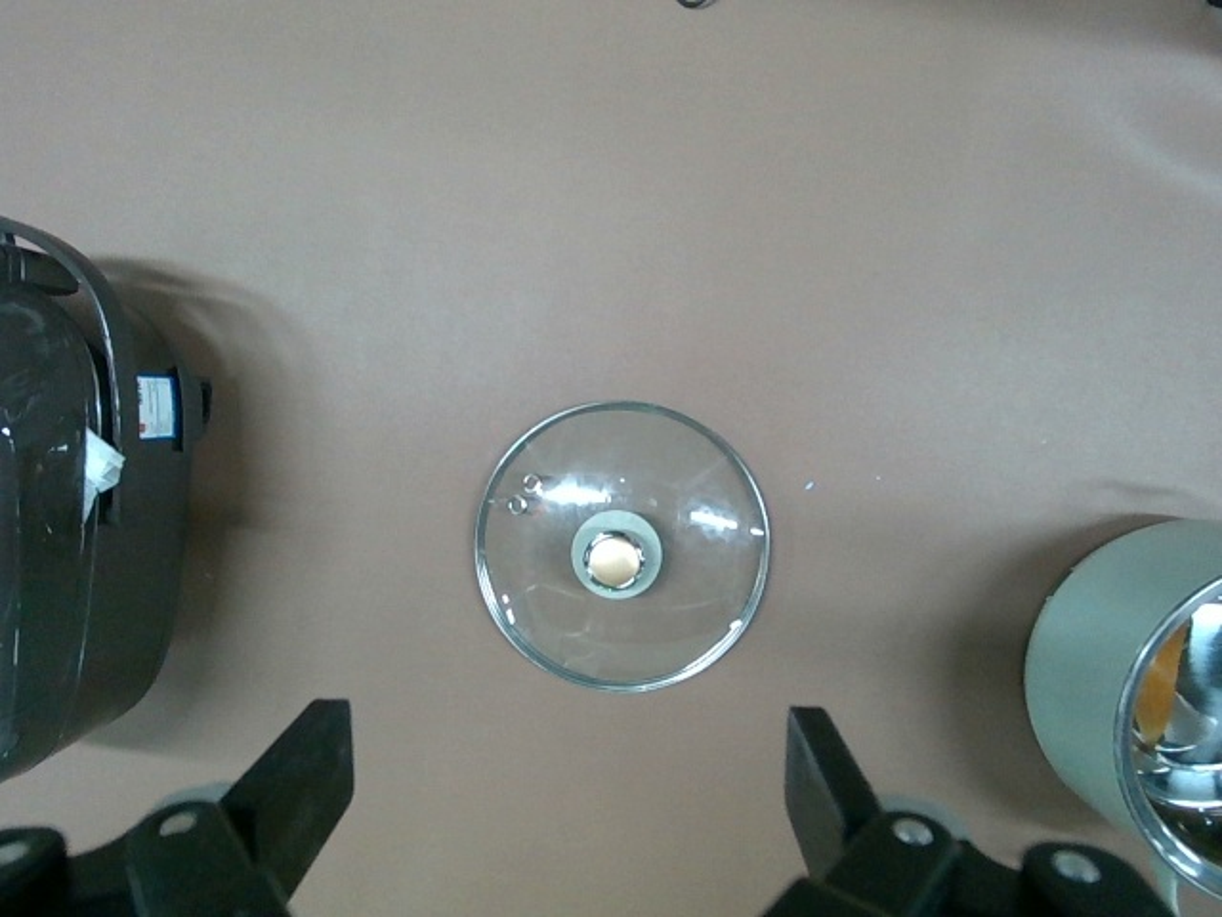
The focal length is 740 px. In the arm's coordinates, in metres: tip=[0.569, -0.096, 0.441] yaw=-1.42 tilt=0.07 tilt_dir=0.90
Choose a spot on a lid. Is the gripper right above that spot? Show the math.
Lid: pixel (621, 526)
Spot straight below the gripper: (630, 527)
Error right in the picture: about -0.007 m
Error up in the picture: about 0.001 m
Picture right, in the arm's axes = (cos(yaw), sin(yaw)) = (cos(-1.42), sin(-1.42)) = (0.150, -0.989)
Picture up, in the arm's axes = (-sin(yaw), cos(yaw)) = (0.989, 0.150)
Move = error right * picture right + error up * picture up = -0.007 * (0.150, -0.989) + 0.001 * (0.989, 0.150) = (0.000, 0.007) m
Goal = tip + move = (0.569, -0.096) + (0.000, 0.007) = (0.569, -0.089) m
Length of the move = sqrt(0.000^2 + 0.007^2) = 0.007 m
Lined up (within 0.02 m)? 0.007 < 0.02, so yes
